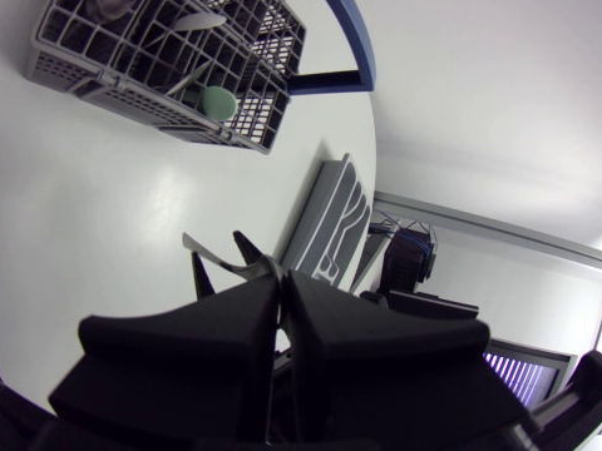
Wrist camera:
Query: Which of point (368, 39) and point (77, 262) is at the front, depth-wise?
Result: Point (368, 39) is closer.
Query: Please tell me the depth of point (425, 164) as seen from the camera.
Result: The camera is 1.055 m from point (425, 164).
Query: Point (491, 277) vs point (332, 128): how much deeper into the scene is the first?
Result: Roughly 1.231 m farther from the camera.
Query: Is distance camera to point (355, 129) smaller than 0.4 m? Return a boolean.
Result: false
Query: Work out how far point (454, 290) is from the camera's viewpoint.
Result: It's 1.943 m away.
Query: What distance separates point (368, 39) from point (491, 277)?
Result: I get 2.276 m.
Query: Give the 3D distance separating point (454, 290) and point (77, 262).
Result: Best guess: 2.280 m.
